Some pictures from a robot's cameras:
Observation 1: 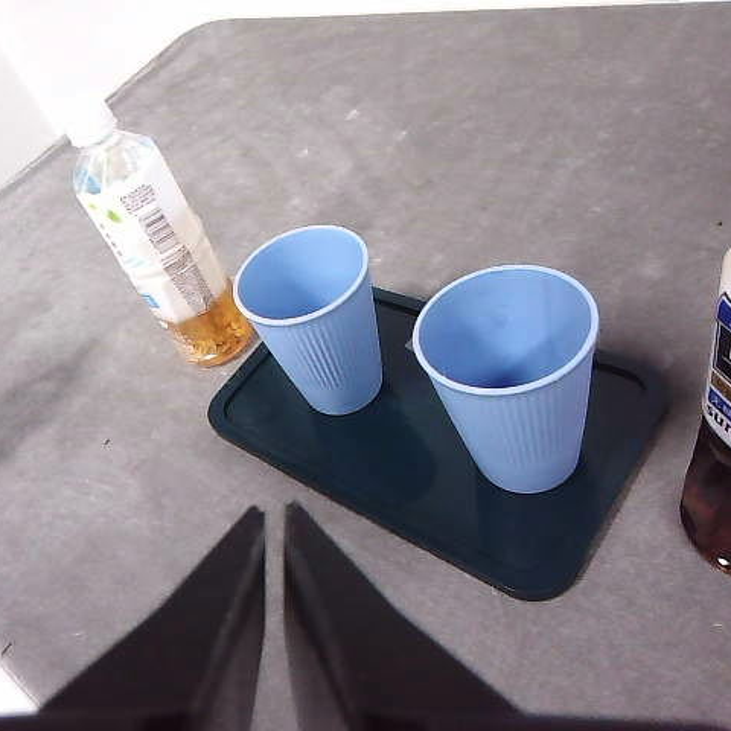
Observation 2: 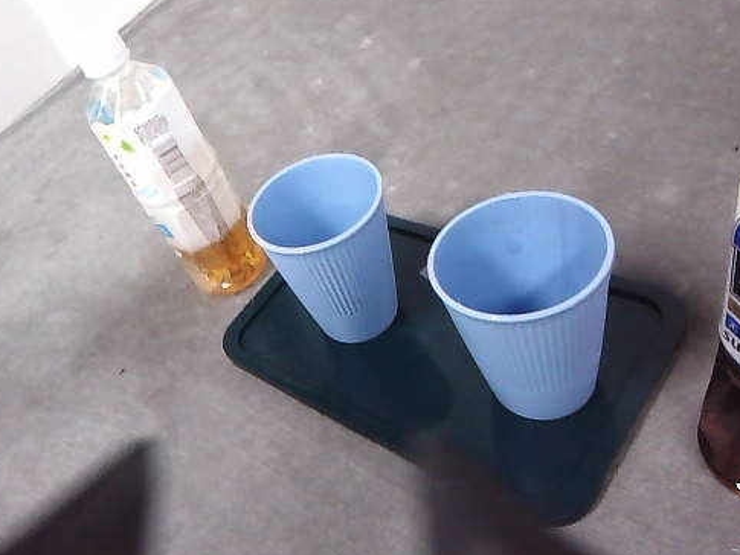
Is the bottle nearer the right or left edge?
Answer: left
